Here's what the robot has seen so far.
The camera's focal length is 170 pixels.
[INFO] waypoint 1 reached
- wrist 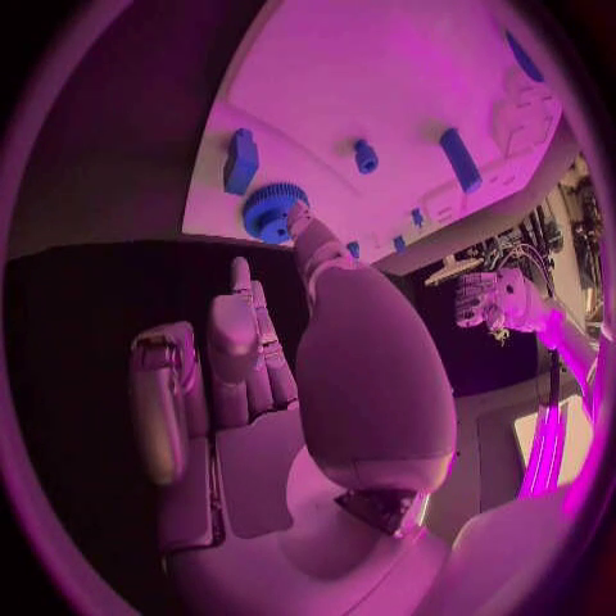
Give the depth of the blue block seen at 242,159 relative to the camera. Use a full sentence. From where the picture was taken, the blue block seen at 242,159 is about 7.0 cm away.
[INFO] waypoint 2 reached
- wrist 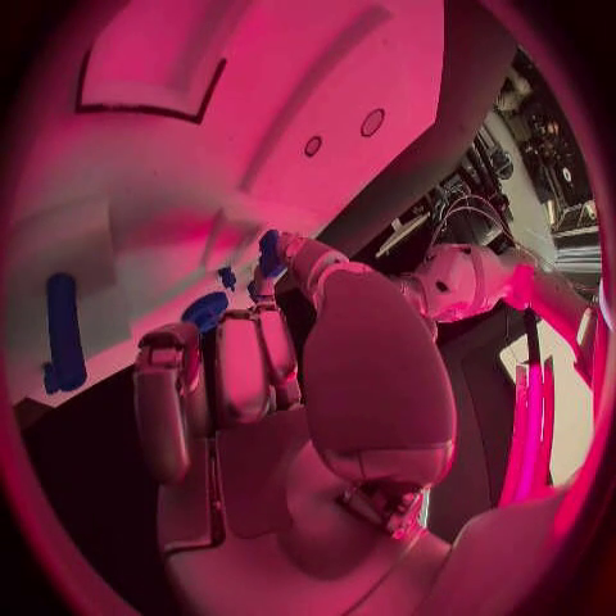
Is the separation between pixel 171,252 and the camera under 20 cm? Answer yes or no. yes
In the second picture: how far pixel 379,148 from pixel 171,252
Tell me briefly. As the crow flies, pixel 379,148 to pixel 171,252 is 18.0 cm.
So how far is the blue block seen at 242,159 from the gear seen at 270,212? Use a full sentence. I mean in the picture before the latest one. The gear seen at 270,212 lies at a distance from the blue block seen at 242,159 of about 6.4 cm.
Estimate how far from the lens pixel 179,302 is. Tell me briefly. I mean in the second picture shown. The distance from the camera to pixel 179,302 is 14.4 cm.
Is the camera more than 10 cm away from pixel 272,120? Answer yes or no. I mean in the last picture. no
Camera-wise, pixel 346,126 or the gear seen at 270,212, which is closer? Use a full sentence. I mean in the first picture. Of pixel 346,126 and the gear seen at 270,212, the shallower in depth is pixel 346,126.
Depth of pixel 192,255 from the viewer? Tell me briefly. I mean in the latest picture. In camera coordinates, pixel 192,255 has a depth of 10.7 cm.
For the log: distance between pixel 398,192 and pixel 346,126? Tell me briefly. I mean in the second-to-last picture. Straight-line distance, pixel 398,192 to pixel 346,126: 11.0 cm.
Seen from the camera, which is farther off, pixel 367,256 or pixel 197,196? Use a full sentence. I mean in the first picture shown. Of pixel 367,256 and pixel 197,196, the more distant from the viewpoint is pixel 367,256.
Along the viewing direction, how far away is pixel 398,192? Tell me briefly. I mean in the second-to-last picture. Pixel 398,192 sits 15.3 cm from the camera.
